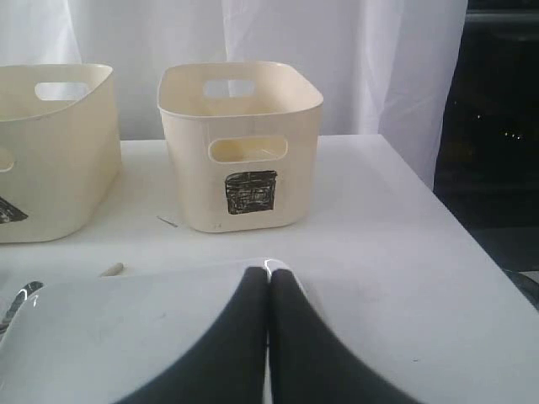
distance, fingertips to the large white plate at x=109, y=336: 269 mm
